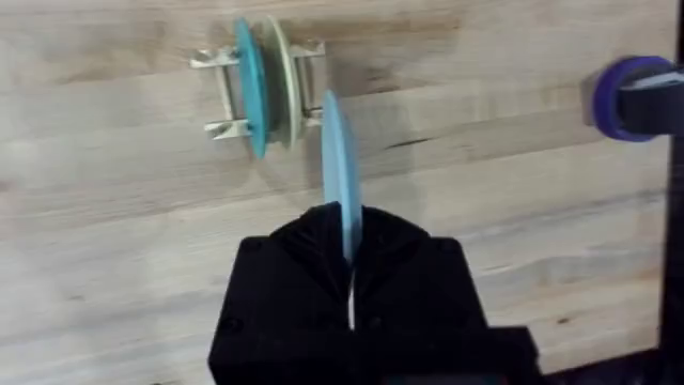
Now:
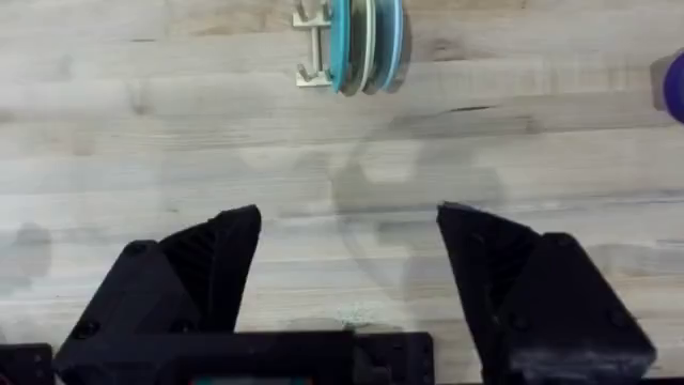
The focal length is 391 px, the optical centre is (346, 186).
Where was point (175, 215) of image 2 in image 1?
[79, 303]
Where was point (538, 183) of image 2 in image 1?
[480, 211]
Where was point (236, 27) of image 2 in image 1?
[116, 69]
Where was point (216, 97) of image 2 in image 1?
[105, 160]
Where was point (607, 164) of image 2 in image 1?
[544, 183]
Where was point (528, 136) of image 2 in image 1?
[469, 165]
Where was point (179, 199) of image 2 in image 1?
[79, 285]
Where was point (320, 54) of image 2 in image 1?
[230, 96]
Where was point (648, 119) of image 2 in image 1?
[579, 135]
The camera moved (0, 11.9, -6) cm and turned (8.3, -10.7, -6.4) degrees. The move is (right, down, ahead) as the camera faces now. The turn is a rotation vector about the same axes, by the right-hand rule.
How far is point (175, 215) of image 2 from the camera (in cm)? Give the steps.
Match in image 1: (79, 303)
Lens distortion: small
Corrected for the turn = (79, 303) rotated by (-8.3, 10.7, 6.4) degrees = (152, 326)
Disparity in y = 326 − 215 = 111 px
Pixels from centre = 326 − 186 = 140 px
Depth = (focal length × move down − pixels from centre × move ahead) ÷ disparity = (391 × 11.9 − 140 × (-6)) ÷ 111 = (4652.9 − (-840)) ÷ 111 = 5492.9 ÷ 111 = 49.5 cm
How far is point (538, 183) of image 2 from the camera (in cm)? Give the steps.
Match in image 1: (480, 211)
Lens distortion: small
Corrected for the turn = (480, 211) rotated by (-8.3, 10.7, 6.4) degrees = (565, 295)
Disparity in y = 295 − 183 = 112 px
Pixels from centre = 295 − 186 = 109 px
Depth = (focal length × move down − pixels from centre × move ahead) ÷ disparity = (391 × 11.9 − 109 × (-6)) ÷ 112 = (4652.9 − (-654)) ÷ 112 = 5306.9 ÷ 112 = 47.4 cm
